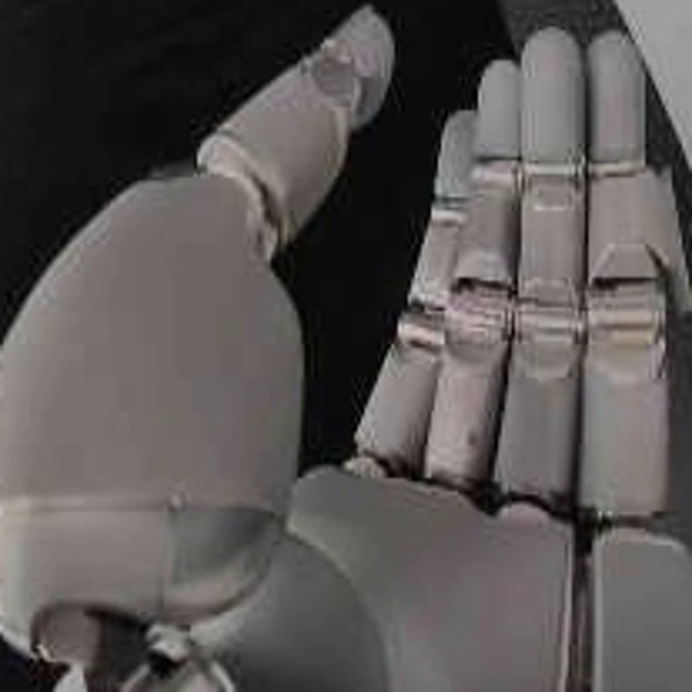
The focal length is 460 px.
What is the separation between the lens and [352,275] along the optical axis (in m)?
0.757

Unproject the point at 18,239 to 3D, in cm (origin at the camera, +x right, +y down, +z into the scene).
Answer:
(-77.4, -16.5, 88.7)

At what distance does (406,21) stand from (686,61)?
791mm

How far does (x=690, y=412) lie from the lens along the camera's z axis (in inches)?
8.42

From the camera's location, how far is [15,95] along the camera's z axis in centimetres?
96.8

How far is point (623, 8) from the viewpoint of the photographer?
188 millimetres

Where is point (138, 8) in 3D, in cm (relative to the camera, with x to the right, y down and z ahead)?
(-53.9, -66.9, 93.4)

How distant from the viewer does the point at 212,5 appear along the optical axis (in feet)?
2.941

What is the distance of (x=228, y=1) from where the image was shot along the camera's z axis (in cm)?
89.0

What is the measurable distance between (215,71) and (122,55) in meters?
0.291

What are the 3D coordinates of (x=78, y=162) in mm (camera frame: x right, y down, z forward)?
(-619, -313, 889)

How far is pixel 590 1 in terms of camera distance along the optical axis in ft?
0.724

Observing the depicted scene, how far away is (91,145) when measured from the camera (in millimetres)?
891

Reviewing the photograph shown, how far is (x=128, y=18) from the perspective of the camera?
3.069 feet
